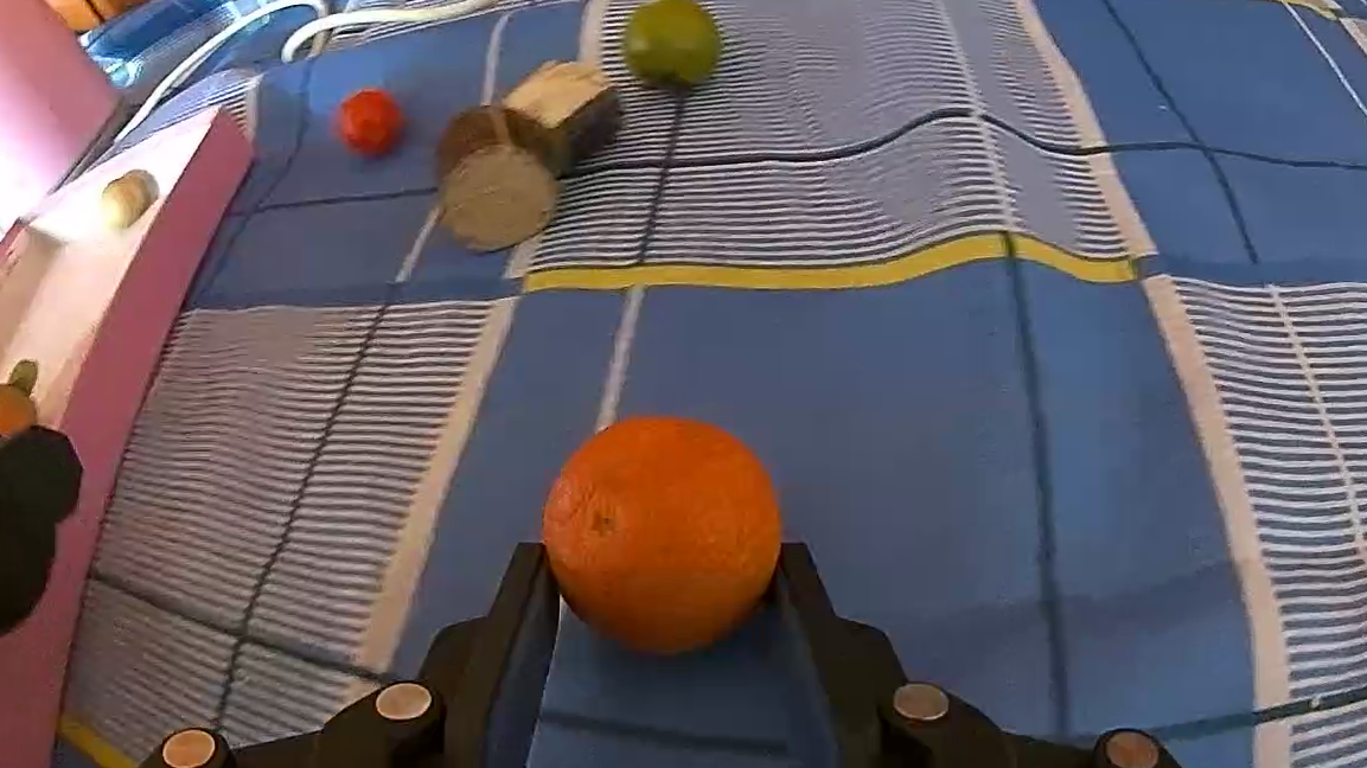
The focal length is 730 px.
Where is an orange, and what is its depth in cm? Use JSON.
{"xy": [664, 511], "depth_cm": 10.4}
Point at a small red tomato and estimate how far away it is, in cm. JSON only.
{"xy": [368, 115], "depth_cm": 24.7}
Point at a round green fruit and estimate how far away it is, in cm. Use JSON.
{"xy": [671, 40], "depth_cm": 21.8}
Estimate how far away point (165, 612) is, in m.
0.155
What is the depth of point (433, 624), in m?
0.141
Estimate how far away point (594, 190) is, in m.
0.214
